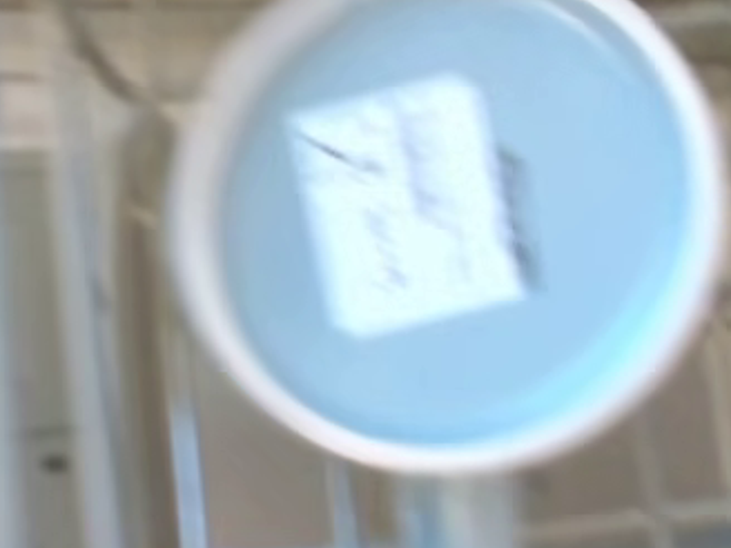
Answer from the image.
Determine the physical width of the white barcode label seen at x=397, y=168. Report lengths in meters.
0.028 m
